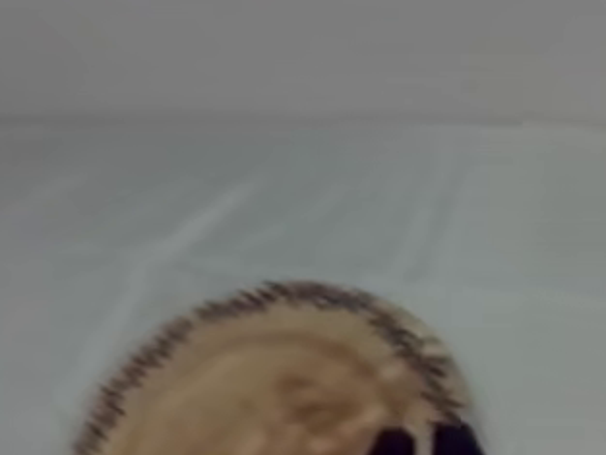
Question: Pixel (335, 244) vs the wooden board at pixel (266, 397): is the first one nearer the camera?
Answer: nope

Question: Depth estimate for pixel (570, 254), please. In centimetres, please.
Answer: 53.9

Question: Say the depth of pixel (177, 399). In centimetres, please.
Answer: 54.7

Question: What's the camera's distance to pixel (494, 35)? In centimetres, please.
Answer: 61.1

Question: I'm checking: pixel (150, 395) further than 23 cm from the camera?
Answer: yep

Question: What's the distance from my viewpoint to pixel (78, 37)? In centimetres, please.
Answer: 80.7

